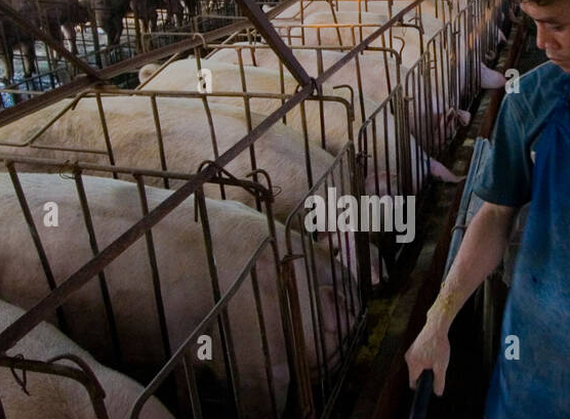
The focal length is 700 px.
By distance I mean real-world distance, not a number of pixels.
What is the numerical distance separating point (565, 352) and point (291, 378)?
1617mm

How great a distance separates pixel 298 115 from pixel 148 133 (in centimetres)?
123

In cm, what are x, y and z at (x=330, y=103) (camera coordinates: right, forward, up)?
(37, 552, 81)

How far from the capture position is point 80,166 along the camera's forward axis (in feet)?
10.5

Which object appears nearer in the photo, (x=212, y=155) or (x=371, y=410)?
(x=371, y=410)

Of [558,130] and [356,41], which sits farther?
[356,41]

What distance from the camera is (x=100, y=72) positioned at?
3.46 m

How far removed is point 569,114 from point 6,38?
1039cm

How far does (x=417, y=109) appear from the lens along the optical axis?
18.1ft

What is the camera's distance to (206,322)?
207cm

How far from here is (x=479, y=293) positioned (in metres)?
4.15

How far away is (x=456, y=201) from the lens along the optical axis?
5244mm

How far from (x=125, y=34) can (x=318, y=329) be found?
578 inches

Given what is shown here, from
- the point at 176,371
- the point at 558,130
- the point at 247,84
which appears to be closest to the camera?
the point at 558,130

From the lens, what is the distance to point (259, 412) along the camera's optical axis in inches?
133

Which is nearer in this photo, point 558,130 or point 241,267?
point 558,130

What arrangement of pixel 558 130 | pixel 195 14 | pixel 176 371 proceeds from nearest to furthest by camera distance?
pixel 558 130
pixel 176 371
pixel 195 14

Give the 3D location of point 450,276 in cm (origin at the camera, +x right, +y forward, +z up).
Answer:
(50, 205, -20)

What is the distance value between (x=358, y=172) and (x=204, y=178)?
5.27ft

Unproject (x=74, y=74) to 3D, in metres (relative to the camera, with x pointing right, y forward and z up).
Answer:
(-2.84, 10.08, 1.82)

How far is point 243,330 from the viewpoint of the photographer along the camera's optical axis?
3.33 metres

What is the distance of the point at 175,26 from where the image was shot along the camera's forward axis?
15321 millimetres

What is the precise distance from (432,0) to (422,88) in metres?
3.27
